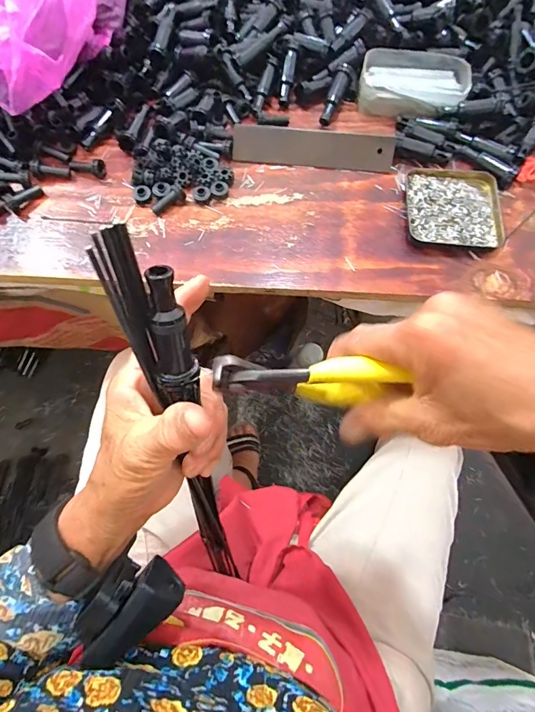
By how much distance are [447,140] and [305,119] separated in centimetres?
16.5

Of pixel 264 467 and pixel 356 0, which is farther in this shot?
pixel 264 467

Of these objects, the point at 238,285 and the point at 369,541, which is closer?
the point at 238,285

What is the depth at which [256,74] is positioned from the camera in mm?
470

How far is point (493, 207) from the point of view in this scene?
0.418 metres

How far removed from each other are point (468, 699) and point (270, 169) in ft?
2.705

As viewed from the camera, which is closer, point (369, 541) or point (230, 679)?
point (230, 679)

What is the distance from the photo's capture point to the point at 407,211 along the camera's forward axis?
16.14 inches

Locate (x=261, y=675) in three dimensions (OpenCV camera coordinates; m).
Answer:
(-0.004, 0.210, 0.258)

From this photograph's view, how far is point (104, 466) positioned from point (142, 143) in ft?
1.164

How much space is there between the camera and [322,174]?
1.436 ft

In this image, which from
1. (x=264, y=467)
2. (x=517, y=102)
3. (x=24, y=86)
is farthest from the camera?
(x=264, y=467)

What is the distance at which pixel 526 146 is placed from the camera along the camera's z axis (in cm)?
42.9

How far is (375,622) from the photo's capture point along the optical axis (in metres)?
0.416

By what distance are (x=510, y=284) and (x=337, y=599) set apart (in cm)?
37.0

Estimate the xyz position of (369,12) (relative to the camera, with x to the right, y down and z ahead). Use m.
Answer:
(0.121, -0.411, 0.468)

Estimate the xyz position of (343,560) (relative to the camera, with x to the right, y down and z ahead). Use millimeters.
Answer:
(91, 244, 467)

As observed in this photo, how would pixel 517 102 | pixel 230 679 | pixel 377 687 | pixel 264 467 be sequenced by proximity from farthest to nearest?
pixel 264 467
pixel 517 102
pixel 377 687
pixel 230 679

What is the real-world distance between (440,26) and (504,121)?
13.3 cm

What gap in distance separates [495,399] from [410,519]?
365 millimetres

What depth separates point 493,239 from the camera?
40.3 centimetres

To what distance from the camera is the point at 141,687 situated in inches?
9.17

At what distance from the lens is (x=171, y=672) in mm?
260
